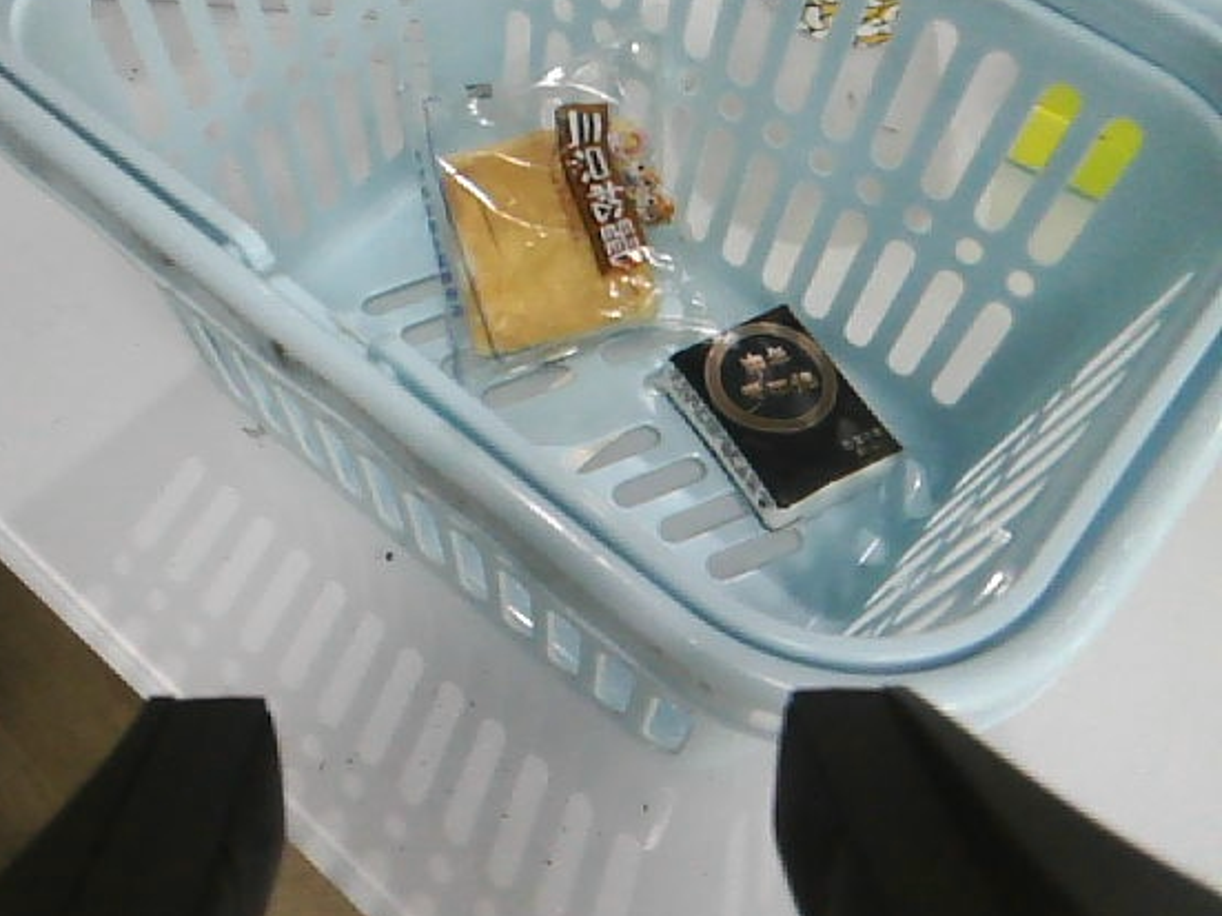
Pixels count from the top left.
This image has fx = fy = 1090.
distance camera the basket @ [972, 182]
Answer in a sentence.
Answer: The depth of the basket @ [972, 182] is 33.9 cm.
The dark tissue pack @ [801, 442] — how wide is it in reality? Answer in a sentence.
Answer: Measured across, the dark tissue pack @ [801, 442] comes to 7.4 cm.
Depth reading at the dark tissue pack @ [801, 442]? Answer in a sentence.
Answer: The depth of the dark tissue pack @ [801, 442] is 39.0 cm.
